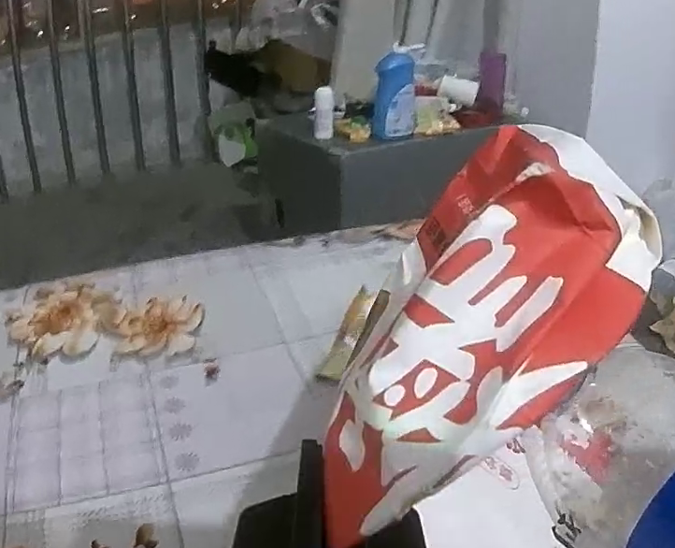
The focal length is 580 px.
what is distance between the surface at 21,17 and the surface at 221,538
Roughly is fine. 2.29 m
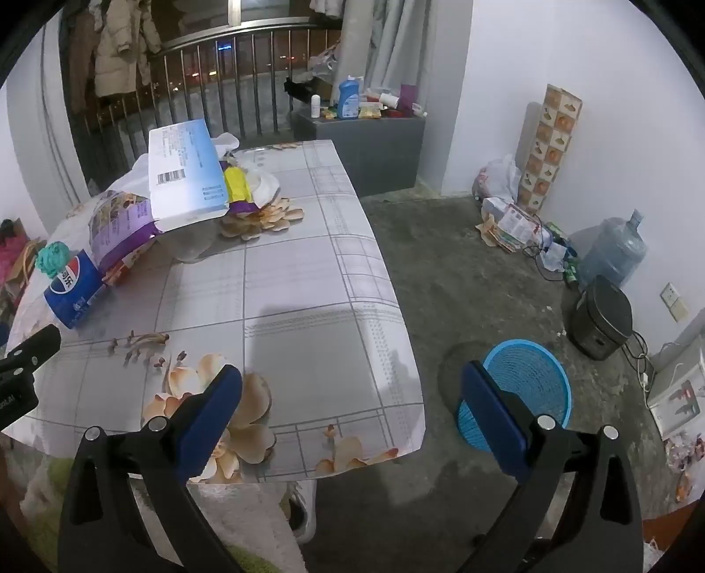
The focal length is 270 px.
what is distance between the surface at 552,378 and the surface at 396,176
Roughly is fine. 1.13 m
